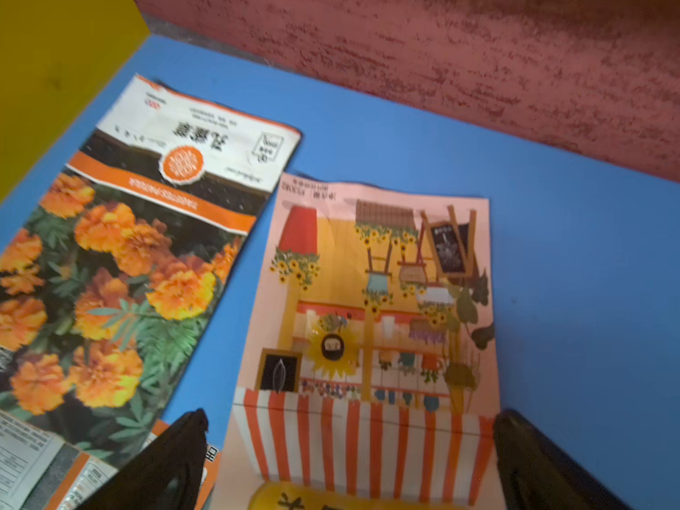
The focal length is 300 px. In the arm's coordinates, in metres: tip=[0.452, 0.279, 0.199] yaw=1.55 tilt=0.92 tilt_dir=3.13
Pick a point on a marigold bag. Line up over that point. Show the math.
Marigold bag: at (128, 272)
Where the gripper would land: (347, 426)
Gap right in the picture ≈ -0.108 m
Gap up in the picture ≈ 0.061 m
Picture right, in the arm's axes = (cos(yaw), sin(yaw)) = (cos(1.55), sin(1.55)) = (0.021, 1.000)
Picture up, in the arm's axes = (-sin(yaw), cos(yaw)) = (-1.000, 0.021)
Move = gap right · picture right + gap up · picture up = -0.108 · (0.021, 1.000) + 0.061 · (-1.000, 0.021) = (-0.063, -0.107) m
Goal = tip + move = (0.452, 0.279) + (-0.063, -0.107) = (0.389, 0.172) m
Length of the move = √((-0.063)² + (-0.107)²) = 0.124 m
Lined up already (within 0.02 m)? 0.124 ≥ 0.02, so no
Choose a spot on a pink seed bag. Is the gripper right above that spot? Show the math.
Pink seed bag: at (367, 297)
Where the gripper would land: (347, 426)
Gap right in the picture ≈ 0.009 m
Gap up in the picture ≈ 0.051 m
Picture right, in the arm's axes = (cos(yaw), sin(yaw)) = (cos(1.55), sin(1.55)) = (0.021, 1.000)
Picture up, in the arm's axes = (-sin(yaw), cos(yaw)) = (-1.000, 0.021)
Move = gap right · picture right + gap up · picture up = 0.009 · (0.021, 1.000) + 0.051 · (-1.000, 0.021) = (-0.051, 0.010) m
Goal = tip + move = (0.452, 0.279) + (-0.051, 0.010) = (0.401, 0.289) m
Length of the move = √((-0.051)² + 0.010²) = 0.052 m
Lined up (within 0.02 m)? 0.052 ≥ 0.02, so no
